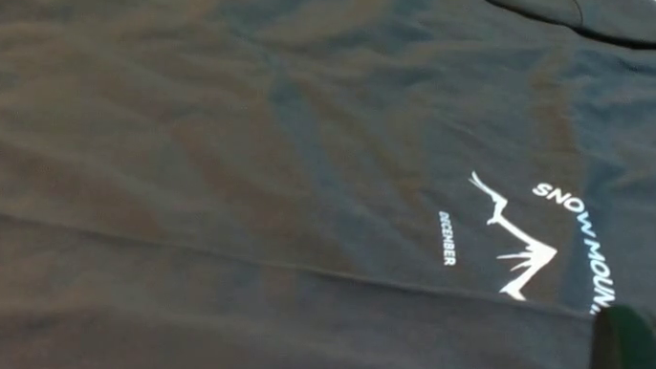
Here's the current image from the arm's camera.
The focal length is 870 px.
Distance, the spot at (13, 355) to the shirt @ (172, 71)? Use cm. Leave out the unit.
15.7
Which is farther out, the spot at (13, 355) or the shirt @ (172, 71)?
shirt @ (172, 71)
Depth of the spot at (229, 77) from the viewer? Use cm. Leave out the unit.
39.1
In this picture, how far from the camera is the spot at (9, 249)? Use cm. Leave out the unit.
29.0
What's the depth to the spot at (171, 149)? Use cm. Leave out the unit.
34.5
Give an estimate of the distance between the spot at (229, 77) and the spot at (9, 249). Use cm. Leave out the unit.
13.4
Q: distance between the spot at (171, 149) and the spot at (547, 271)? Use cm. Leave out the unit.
15.5
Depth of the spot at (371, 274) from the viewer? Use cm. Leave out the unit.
31.8
